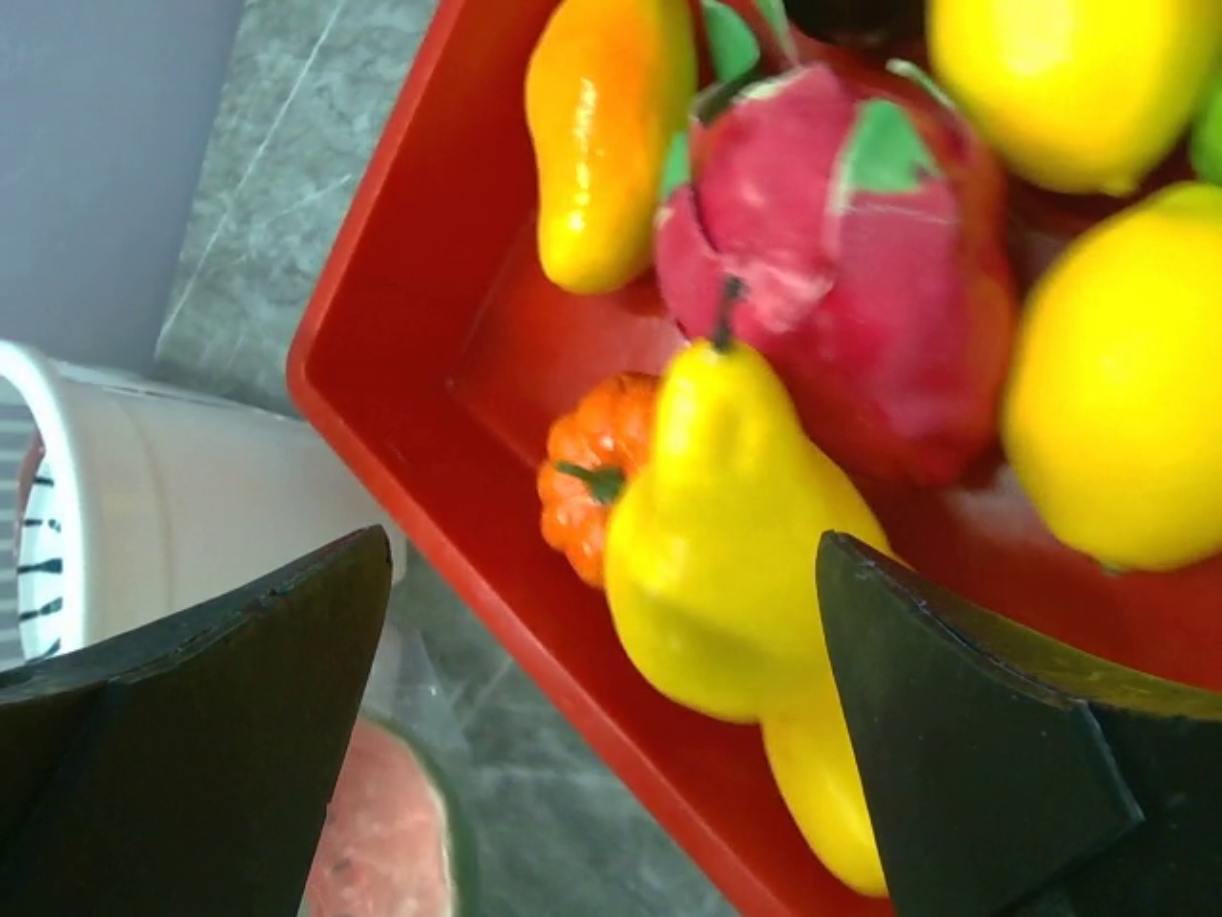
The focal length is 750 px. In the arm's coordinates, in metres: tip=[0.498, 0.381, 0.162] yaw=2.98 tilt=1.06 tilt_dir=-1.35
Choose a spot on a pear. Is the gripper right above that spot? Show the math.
Pear: pixel (726, 535)
Where the gripper would land: (670, 542)
Error right in the image ≈ 0.014 m
Error up in the image ≈ 0.001 m
Image right, in the arm's axes = (cos(yaw), sin(yaw)) = (cos(2.98), sin(2.98)) = (-0.987, 0.161)
Image up, in the arm's axes = (-sin(yaw), cos(yaw)) = (-0.161, -0.987)
Move = error right × image right + error up × image up = 0.014 × (-0.987, 0.161) + 0.001 × (-0.161, -0.987) = (-0.014, 0.001) m
Goal = tip + move = (0.498, 0.381) + (-0.014, 0.001) = (0.484, 0.382) m
Distance to move = √((-0.014)² + 0.001²) = 0.014 m
Lined up (within 0.02 m)? 0.014 < 0.02, so yes
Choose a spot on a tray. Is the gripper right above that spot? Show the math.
Tray: pixel (384, 325)
Where the gripper would land: (670, 542)
Error right in the image ≈ -0.172 m
Error up in the image ≈ 0.084 m
Image right, in the arm's axes = (cos(yaw), sin(yaw)) = (cos(2.98), sin(2.98)) = (-0.987, 0.161)
Image up, in the arm's axes = (-sin(yaw), cos(yaw)) = (-0.161, -0.987)
Move = error right × image right + error up × image up = -0.172 × (-0.987, 0.161) + 0.084 × (-0.161, -0.987) = (0.156, -0.111) m
Goal = tip + move = (0.498, 0.381) + (0.156, -0.111) = (0.654, 0.270) m
Distance to move = √(0.156² + (-0.111)²) = 0.191 m
Lined up (within 0.02 m)? 0.191 ≥ 0.02, so no
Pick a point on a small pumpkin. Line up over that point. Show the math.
Small pumpkin: pixel (583, 486)
Where the gripper would land: (670, 542)
Error right in the image ≈ -0.065 m
Error up in the image ≈ 0.015 m
Image right, in the arm's axes = (cos(yaw), sin(yaw)) = (cos(2.98), sin(2.98)) = (-0.987, 0.161)
Image up, in the arm's axes = (-sin(yaw), cos(yaw)) = (-0.161, -0.987)
Move = error right × image right + error up × image up = -0.065 × (-0.987, 0.161) + 0.015 × (-0.161, -0.987) = (0.062, -0.025) m
Goal = tip + move = (0.498, 0.381) + (0.062, -0.025) = (0.560, 0.356) m
Distance to move = √(0.062² + (-0.025)²) = 0.067 m
Lined up to begin with (within 0.02 m)? 0.067 ≥ 0.02, so no
